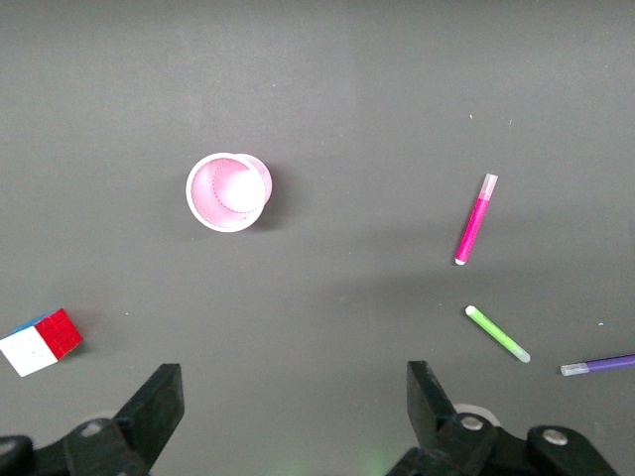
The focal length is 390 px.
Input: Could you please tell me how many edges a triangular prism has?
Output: Nine edges
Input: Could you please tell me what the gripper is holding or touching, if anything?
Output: The gripper doesn't appear to be holding or touching any object.
Input: L/R offset to the pink cup near (230, 191) from the tips (millimeters)? Just the number. Count right as positive.
Output: -114
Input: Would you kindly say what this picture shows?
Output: It shows a robot gripper's view of a few small, colourful items spread out on a grey surface.
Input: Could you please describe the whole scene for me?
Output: A plain grey surface holds a pink cup, a colourful puzzle-style cube and three markers in pink, green and purple. The cube and the purple marker are partly cut off by the edges of the photo. Two black gripper fingers reach in from the bottom.
Input: From the fingertips, how would one move along the gripper's axes to arrive at the pink marker near (474, 220) (millimeters)? Just the number. Count right and down and forward as positive.
Output: (+226, -60, +381)
Input: Is the pink cup near (230, 191) higher or lower than the gripper's aim point in the wrist camera, and by what distance (millimeters)? Just the number. Count down as positive.
Output: -99
